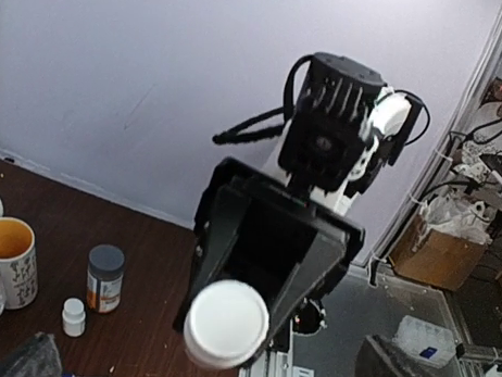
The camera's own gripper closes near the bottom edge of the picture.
TCP lateral offset to the small white bottle = left by 18.9 centimeters
forward distance from the jaw tips along the gripper's pointing direction to the small white bottle = 28.1 centimeters
